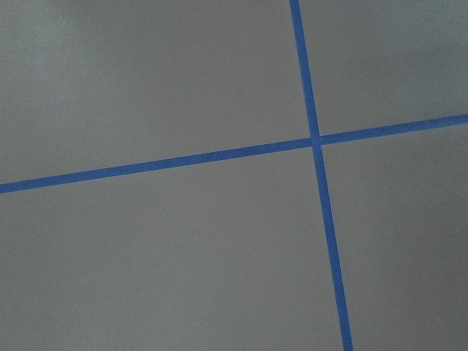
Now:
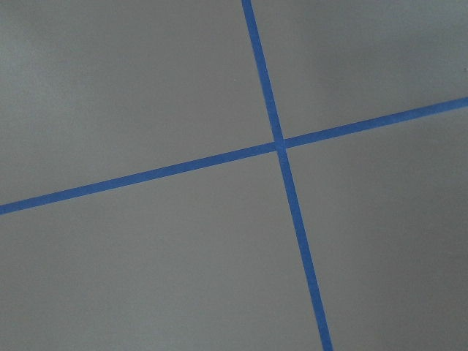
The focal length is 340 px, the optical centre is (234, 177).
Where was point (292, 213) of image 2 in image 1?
[323, 208]
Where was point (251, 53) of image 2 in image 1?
[295, 49]
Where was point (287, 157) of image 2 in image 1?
[321, 154]
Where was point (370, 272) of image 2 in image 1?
[394, 272]
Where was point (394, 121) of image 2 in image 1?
[429, 126]
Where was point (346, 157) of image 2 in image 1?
[379, 158]
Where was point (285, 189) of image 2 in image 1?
[318, 184]
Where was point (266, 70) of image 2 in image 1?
[308, 67]
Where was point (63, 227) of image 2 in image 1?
[96, 204]
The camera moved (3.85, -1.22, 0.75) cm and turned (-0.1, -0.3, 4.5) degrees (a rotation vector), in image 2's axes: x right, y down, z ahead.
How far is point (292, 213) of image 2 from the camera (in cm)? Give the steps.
In image 1: (323, 208)
Lens distortion: small
With the camera's turn undone = (323, 208) rotated by (0.1, 0.3, -4.5) degrees = (327, 200)
Parallax in x = 327 − 292 = 35 px
Pixels from centre = 327 − 234 = 93 px
Depth = (focal length × move right − pixels from centre × move ahead) ÷ parallax = (340 × 3.85 − 93 × 0.75) ÷ 35 = (1309 − 69.75) ÷ 35 = 1239.25 ÷ 35 = 35.4 cm
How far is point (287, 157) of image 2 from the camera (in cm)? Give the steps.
In image 1: (321, 154)
Lens distortion: small
With the camera's turn undone = (321, 154) rotated by (0.1, 0.3, -4.5) degrees = (321, 147)
Parallax in x = 321 − 287 = 34 px
Pixels from centre = 321 − 234 = 87 px
Depth = (focal length × move right − pixels from centre × move ahead) ÷ parallax = (340 × 3.85 − 87 × 0.75) ÷ 34 = (1309 − 65.25) ÷ 34 = 1243.75 ÷ 34 = 36.6 cm
